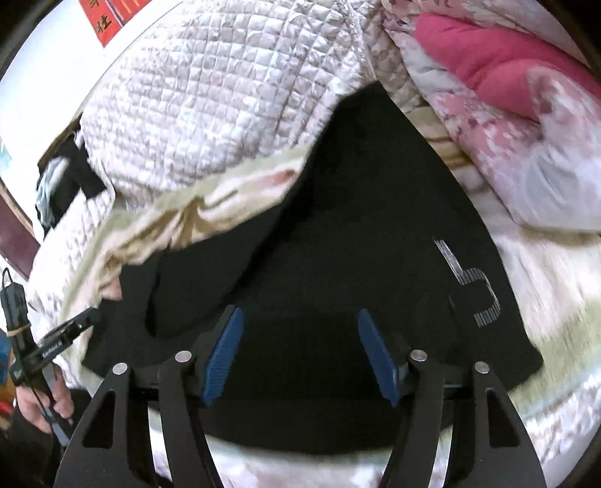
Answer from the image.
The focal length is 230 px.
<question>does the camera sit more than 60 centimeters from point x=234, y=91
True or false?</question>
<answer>false</answer>
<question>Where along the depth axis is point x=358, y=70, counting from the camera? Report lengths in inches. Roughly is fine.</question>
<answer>Somewhere near 13 inches.</answer>
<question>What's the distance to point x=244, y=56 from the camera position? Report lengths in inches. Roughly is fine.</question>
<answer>Approximately 13 inches.</answer>
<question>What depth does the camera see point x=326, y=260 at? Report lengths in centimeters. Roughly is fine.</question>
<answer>I'd estimate 20 centimeters.</answer>
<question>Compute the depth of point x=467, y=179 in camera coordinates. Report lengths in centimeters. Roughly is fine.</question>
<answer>It's 21 centimeters away.</answer>
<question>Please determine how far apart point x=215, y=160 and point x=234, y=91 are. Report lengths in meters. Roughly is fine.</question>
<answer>0.17 meters or so.</answer>
